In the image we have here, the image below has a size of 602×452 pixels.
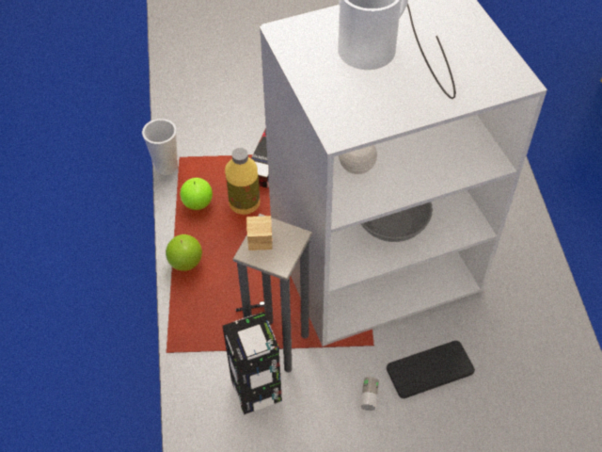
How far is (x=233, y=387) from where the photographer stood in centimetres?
142.9

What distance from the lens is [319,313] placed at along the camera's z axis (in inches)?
55.71

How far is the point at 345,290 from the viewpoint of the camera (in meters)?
1.534

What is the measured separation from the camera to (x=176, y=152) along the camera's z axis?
1682mm

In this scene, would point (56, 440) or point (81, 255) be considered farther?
point (81, 255)

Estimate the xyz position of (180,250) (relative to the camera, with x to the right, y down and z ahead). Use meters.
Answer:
(-0.219, 0.043, 1.527)

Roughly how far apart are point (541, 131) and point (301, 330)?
149.6 centimetres

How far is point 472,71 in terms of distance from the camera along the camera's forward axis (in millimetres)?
1158

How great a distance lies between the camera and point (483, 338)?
4.872 feet

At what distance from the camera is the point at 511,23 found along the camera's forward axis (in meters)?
2.973

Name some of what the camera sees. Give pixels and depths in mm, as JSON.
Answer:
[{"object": "ball", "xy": [359, 160], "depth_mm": 1224}, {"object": "phone", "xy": [430, 369], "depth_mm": 1441}]

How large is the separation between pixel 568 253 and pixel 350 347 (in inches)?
44.79

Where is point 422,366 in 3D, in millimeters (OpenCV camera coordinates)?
(209, 241, 1444)

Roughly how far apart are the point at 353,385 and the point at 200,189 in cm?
47.8

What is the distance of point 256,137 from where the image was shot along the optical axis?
1772mm

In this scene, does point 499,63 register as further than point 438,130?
No

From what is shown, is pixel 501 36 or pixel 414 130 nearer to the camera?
pixel 414 130

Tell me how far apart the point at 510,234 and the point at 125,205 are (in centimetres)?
127.5
